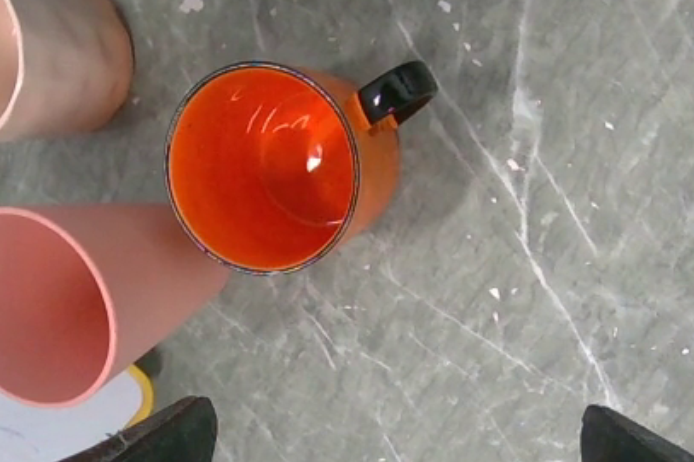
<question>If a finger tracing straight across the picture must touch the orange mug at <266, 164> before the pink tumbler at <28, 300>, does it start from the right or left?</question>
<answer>right</answer>
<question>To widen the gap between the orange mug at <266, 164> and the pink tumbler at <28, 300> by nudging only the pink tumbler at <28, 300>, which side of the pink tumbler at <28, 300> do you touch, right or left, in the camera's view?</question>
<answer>right</answer>
